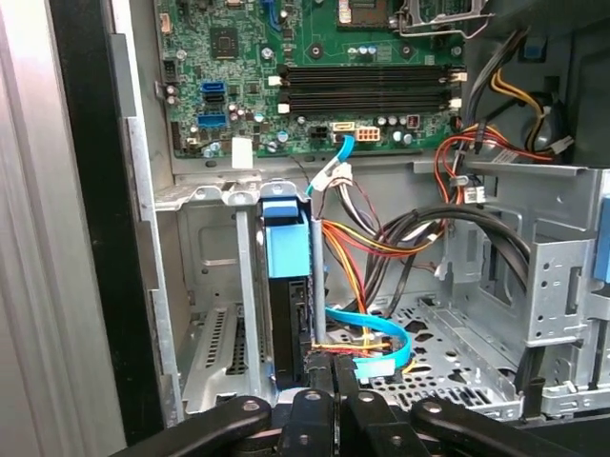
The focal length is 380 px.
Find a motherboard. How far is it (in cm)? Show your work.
Position in the image: (287, 75)
Endpoints: (164, 79), (458, 79)
Size in pixels = 458 - 164 = 294 px
Actual size ≈ 23.5 cm
Depth = focal length × actual size / size in pixels = 380 × 23.5 / 294 = 30.4 cm
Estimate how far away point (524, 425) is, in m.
0.213
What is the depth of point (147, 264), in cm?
17.0
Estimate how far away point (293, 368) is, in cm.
20.7
